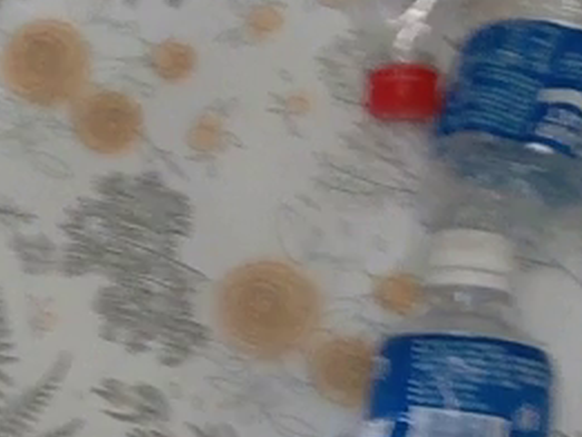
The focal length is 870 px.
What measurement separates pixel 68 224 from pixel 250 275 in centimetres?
8.1

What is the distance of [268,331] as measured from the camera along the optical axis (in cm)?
35.6

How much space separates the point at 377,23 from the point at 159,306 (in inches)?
5.80

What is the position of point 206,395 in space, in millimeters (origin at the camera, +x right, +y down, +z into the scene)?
(-34, 72, 348)

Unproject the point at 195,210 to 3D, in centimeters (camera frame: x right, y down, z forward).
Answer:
(-4.1, -0.3, 36.7)

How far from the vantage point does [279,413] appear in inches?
13.68

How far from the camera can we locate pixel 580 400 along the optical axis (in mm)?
356

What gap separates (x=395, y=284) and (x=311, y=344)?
4.2 cm

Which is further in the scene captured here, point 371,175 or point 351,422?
point 371,175

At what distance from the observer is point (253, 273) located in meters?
0.361

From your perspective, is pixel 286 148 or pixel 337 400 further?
pixel 286 148

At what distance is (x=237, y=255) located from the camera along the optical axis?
14.29 inches

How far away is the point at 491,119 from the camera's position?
32.3 centimetres

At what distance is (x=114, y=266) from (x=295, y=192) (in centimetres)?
8.2

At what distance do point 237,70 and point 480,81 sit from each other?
10.7 cm

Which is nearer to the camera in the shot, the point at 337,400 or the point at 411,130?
the point at 337,400

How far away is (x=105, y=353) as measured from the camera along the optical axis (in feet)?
1.147

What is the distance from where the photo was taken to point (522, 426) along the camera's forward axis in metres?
0.290

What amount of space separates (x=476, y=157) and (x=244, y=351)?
0.116 m

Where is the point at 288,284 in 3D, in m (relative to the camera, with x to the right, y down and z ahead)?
(-0.002, 0.027, 0.361)

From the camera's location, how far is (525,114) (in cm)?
32.2
